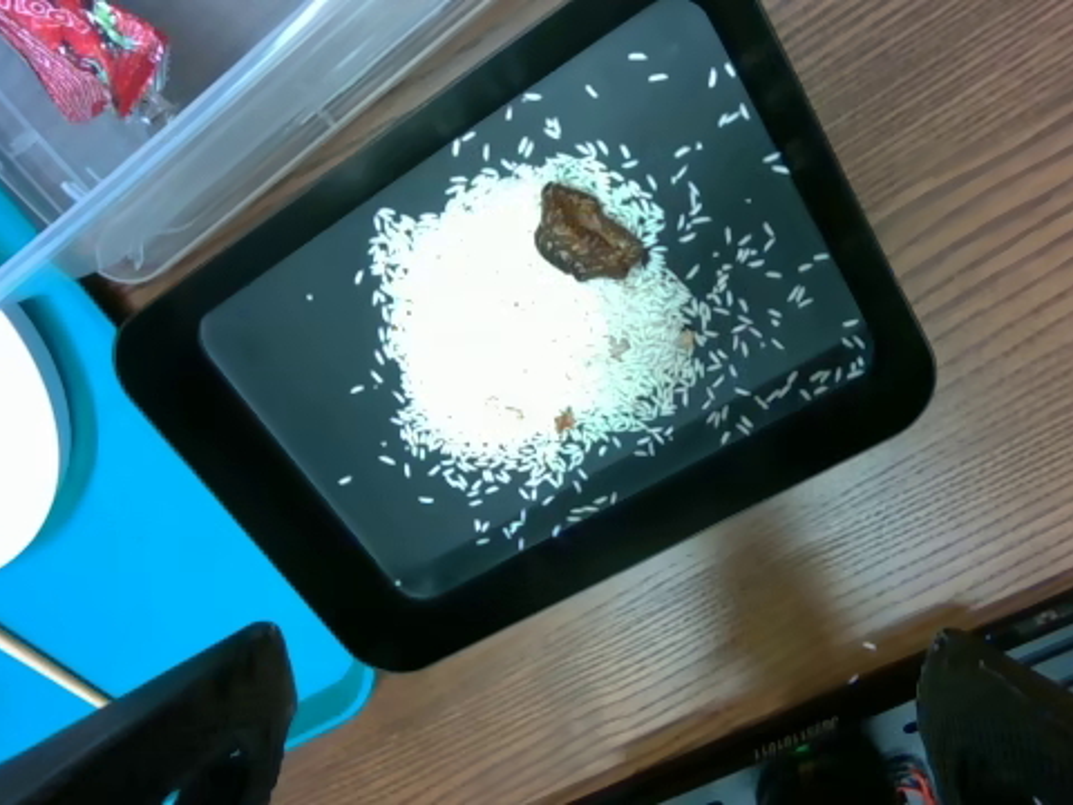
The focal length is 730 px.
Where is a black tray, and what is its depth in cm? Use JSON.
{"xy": [412, 589], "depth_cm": 35.3}
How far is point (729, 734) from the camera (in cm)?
34.7
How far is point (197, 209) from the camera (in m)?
0.288
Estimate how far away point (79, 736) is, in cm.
6.4
